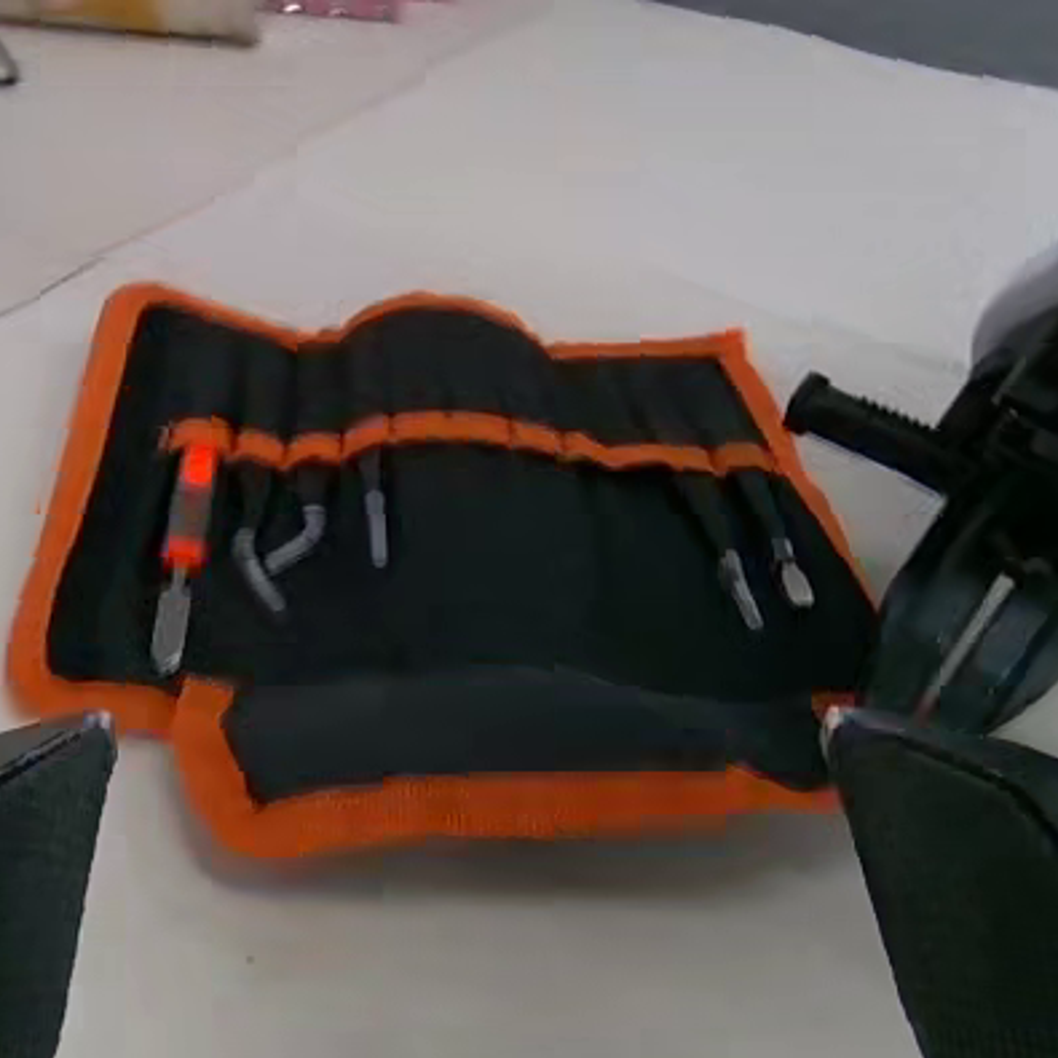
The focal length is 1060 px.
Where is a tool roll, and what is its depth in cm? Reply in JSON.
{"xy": [475, 577], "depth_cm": 23.6}
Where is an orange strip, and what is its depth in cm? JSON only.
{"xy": [523, 804], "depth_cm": 18.1}
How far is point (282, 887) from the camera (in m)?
0.183
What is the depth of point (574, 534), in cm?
25.1
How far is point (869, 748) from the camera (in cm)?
9.1
